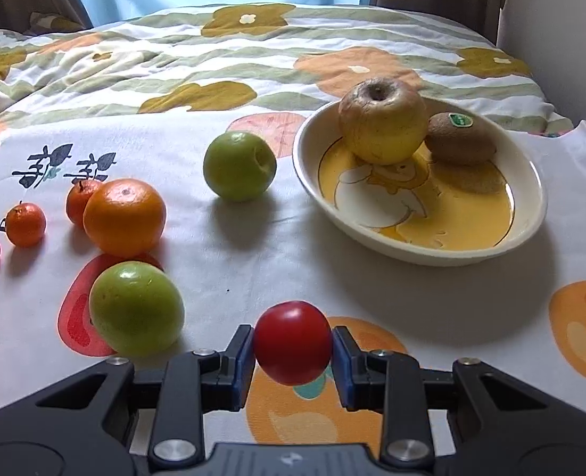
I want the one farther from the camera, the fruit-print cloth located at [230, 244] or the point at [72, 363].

the fruit-print cloth located at [230, 244]

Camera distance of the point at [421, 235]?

roughly 10.6 in

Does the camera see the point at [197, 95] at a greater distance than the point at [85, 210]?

yes

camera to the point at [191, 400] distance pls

roughly 2.9 in

